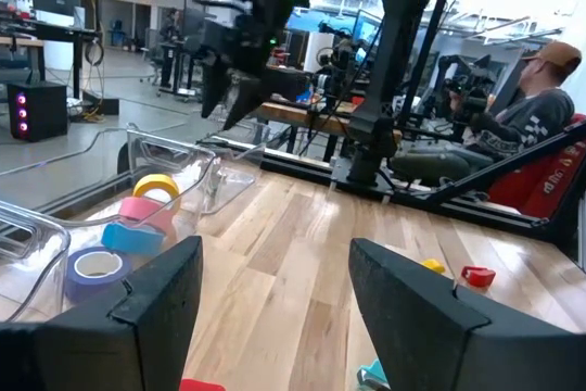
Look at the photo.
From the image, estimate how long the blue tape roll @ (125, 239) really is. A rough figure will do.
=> 62 millimeters
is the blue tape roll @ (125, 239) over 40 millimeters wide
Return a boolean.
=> false
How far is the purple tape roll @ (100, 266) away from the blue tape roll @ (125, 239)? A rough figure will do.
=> 39 millimeters
